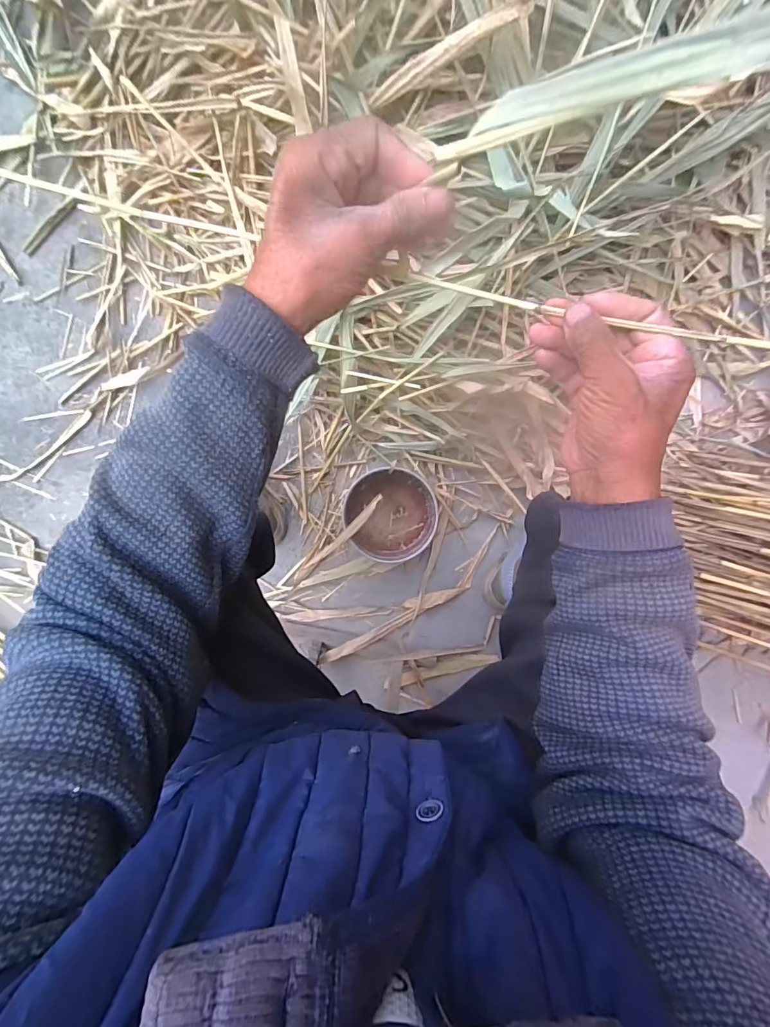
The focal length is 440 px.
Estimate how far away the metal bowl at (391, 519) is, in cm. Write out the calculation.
Opposite edges: (390, 467), (390, 564)
Physical span ~ 17.2 cm
Span in the image = 564 - 467 = 97 px
Distance = focal length * physical span / span in the image = 440 * 17.2 / 97 = 78.0 cm
